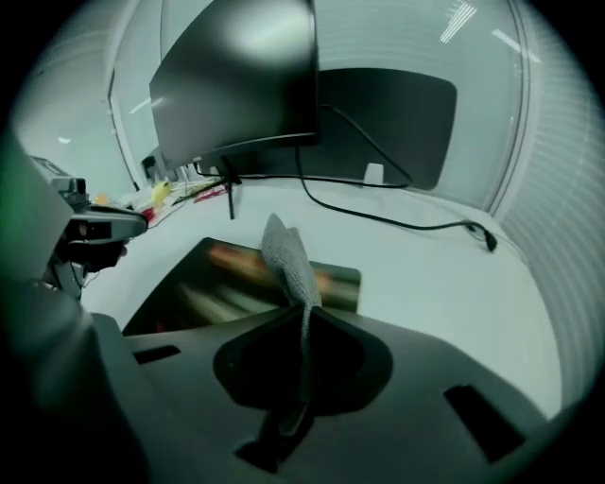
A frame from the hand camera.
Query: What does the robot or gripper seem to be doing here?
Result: Holding up a grey cloth
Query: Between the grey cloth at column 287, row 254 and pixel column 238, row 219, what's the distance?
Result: From the grey cloth at column 287, row 254 to pixel column 238, row 219 it is 164 millimetres.
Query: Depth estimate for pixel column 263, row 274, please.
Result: Seen from the camera, pixel column 263, row 274 lies at a depth of 149 millimetres.
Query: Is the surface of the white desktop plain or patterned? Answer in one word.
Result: Plain
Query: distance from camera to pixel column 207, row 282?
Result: In camera coordinates, pixel column 207, row 282 has a depth of 144 millimetres.
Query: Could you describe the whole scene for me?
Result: A gripper reaches over a white desk with a piece of soft grey material sticking up from its jaws. Behind it are a dark monitor on a stand, a loose black cable and a dark mat with blurry orange colouring. Glass-like panels surround the desk, and a cluster of small items sits off to the left.
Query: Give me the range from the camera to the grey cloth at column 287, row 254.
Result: The z-distance from the camera to the grey cloth at column 287, row 254 is 132 millimetres.
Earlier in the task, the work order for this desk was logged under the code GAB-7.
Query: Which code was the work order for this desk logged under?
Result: The work order was logged under the code GAB-7.
